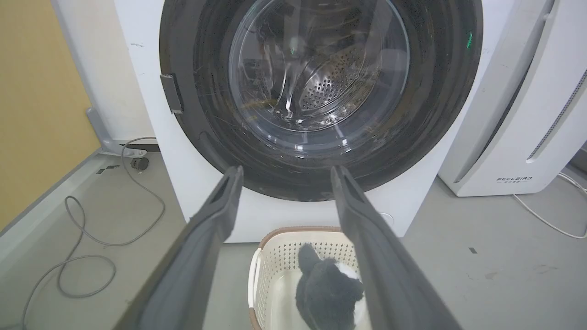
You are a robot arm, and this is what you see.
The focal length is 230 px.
**Question:** how far is it the surface at (251, 36) to the surface at (76, 20)
I need it in inches. A rough figure will do. Reply in plain English.
**Answer:** Approximately 32 in.

**Question:** Need depth of the surface at (163, 31) from the camera. I need it in inches. A rough figure will do. Reply in plain English.
**Answer:** It's 12 in away.

**Question:** Looking at this photo, what's the depth of the surface at (469, 194) in inches? A rough figure will do. Reply in plain English.
**Answer:** Roughly 32 in from the viewpoint.

**Question:** Which one is farther, camera-wise: the surface at (435, 227) or the surface at (251, 36)? Reply in plain English.
**Answer:** Probably the surface at (435, 227).

**Question:** How far from the camera would you say the surface at (346, 260) is in inches? A rough figure will do. Reply in plain English.
**Answer:** 22 in.

